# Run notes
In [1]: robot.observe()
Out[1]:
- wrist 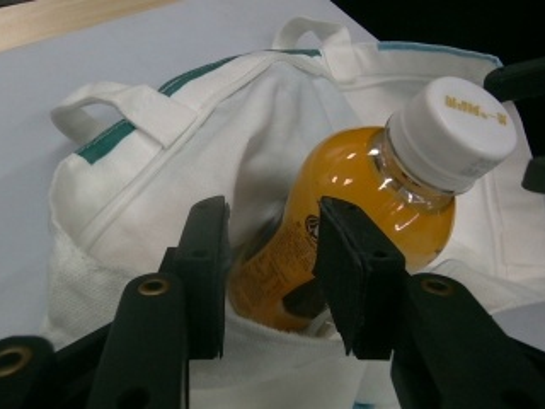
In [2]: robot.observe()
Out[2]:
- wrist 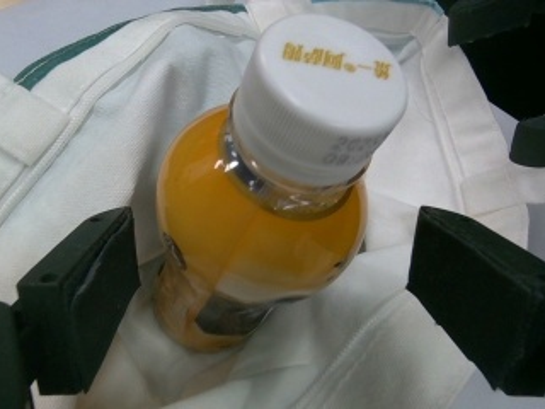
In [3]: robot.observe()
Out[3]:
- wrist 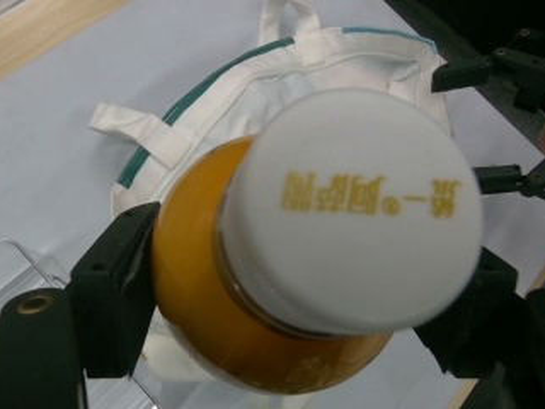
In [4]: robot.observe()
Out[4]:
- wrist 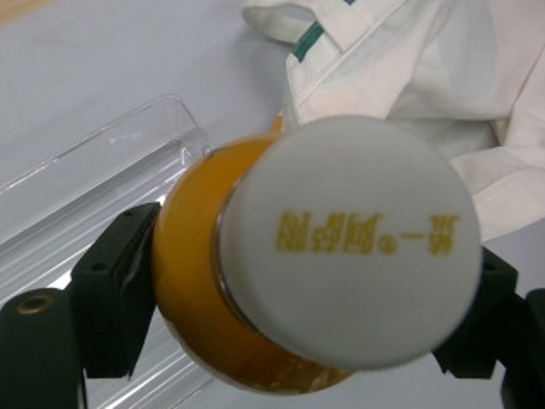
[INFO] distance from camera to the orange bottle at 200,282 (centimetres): 7.2
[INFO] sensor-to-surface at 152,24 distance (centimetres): 31.0
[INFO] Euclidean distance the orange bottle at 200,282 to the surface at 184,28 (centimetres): 30.3
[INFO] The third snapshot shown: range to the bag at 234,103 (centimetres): 26.6
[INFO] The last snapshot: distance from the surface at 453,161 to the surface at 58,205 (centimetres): 30.4
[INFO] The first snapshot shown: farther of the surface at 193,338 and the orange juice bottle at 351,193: orange juice bottle at 351,193
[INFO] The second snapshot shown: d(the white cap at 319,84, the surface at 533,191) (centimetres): 17.1
